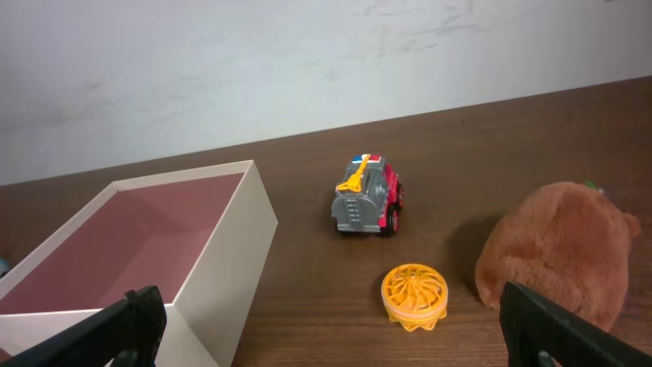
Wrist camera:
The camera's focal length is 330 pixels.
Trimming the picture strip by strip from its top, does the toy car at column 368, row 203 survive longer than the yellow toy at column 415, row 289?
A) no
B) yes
A

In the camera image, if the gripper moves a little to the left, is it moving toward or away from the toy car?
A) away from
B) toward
A

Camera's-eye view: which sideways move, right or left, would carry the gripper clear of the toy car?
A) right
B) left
B

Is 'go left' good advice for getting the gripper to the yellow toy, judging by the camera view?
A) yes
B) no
B

